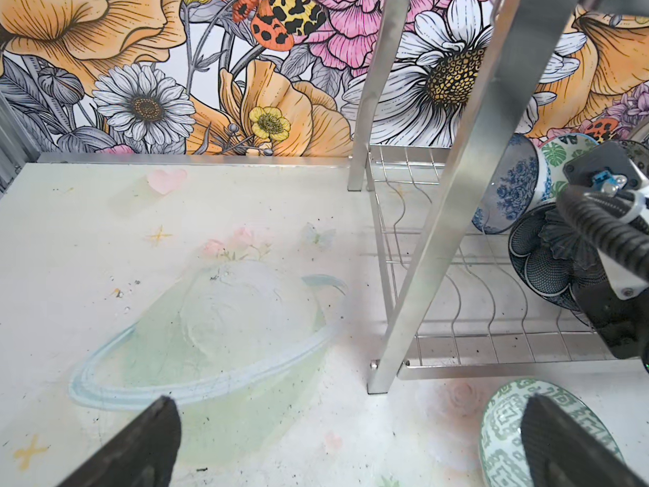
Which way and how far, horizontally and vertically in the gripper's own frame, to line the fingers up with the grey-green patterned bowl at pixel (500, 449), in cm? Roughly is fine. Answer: right 14, down 23
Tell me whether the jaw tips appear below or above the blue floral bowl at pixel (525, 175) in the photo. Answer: below
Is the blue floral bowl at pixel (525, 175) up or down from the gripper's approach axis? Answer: down
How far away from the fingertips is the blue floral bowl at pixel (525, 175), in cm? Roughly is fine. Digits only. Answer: 41
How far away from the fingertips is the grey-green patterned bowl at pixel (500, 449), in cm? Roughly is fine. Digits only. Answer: 30
